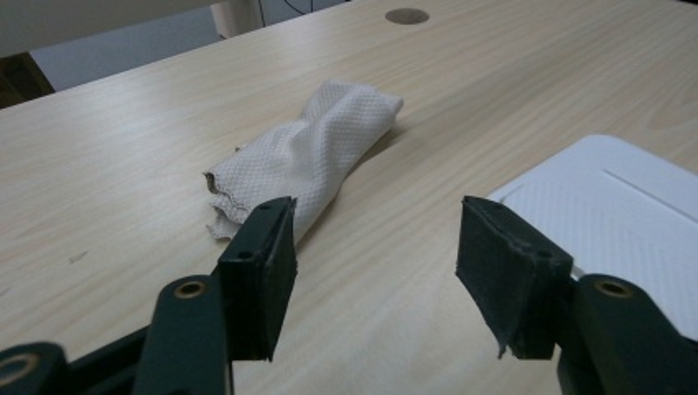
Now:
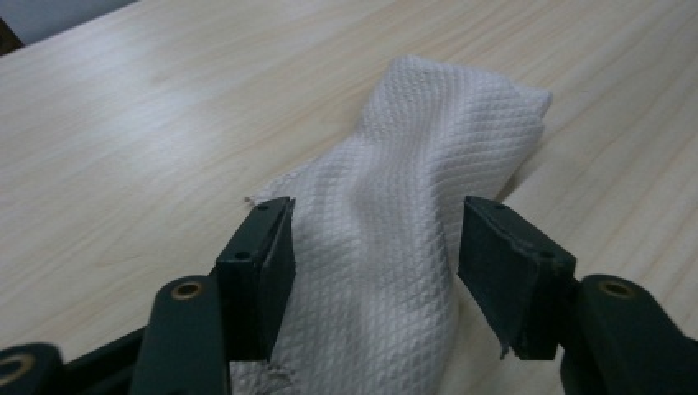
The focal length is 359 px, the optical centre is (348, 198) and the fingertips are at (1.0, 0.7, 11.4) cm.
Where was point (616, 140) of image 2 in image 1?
[448, 129]
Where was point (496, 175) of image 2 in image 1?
[368, 138]
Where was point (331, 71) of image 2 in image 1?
[293, 93]
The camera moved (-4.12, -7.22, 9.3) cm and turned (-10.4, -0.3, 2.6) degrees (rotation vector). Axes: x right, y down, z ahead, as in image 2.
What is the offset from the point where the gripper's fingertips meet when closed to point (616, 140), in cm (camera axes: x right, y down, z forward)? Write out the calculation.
In image 1: (448, 129)
Lens distortion: small
Without the rotation = (448, 129) rotated by (10.4, 0.3, -2.6) degrees = (451, 53)
Shift in x = 451 - 616 = -165 px
Pixels from centre = 451 - 348 = 103 px
Depth = (focal length · move right - pixels from centre · move ahead) / shift = (359 · (-4.12) - 103 · 9.3) / (-165) = (-1479.08 - 957.9) / (-165) = -2436.98 / (-165) = 14.8 cm
Right of the camera ≈ 11.2 cm
Down from the camera ≈ -2.4 cm
Offset = (right, down, depth) - fingertips = (11.2, -2.4, 14.8) - (1.0, 0.7, 11.4) = (10.2, -3.1, 3.4) cm
Between the fingers? no
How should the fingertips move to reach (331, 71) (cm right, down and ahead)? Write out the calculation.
In image 1: (293, 93)
Lens distortion: small
Without the rotation = (293, 93) rotated by (10.4, 0.3, -2.6) degrees = (284, 20)
Shift in y = 20 - 71 = -51 px
Pixels from centre = 20 - 198 = -178 px
Depth = (focal length · move down - pixels from centre · move ahead) / shift = (359 · (-7.22) - (-178) · 9.3) / (-51) = (-2591.98 - (-1655.4)) / (-51) = -936.58 / (-51) = 18.4 cm
Right of the camera = (x - centre x) · depth / focal length = (331 - 348) · 18.4 / 359 = -0.9 cm
Down from the camera = (y - centre y) · depth / focal length = (71 - 198) · 18.4 / 359 = -6.5 cm
Offset = (right, down, depth) - fingertips = (-0.9, -6.5, 18.4) - (1.0, 0.7, 11.4) = (-1.9, -7.2, 7.0) cm
Between the fingers? no
